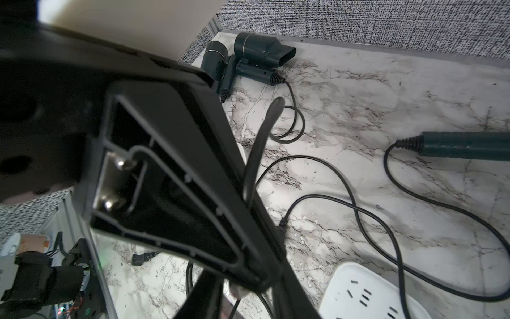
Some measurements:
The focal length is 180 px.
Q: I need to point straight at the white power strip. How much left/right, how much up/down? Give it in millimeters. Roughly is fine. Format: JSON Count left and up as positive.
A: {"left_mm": -131, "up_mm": -145}
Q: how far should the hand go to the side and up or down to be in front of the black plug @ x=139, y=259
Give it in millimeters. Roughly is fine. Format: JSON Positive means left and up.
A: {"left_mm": 225, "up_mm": -253}
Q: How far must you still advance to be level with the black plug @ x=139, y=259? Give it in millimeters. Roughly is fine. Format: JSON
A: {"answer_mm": 172}
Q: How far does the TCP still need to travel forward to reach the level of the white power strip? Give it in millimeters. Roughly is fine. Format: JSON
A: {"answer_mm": 58}
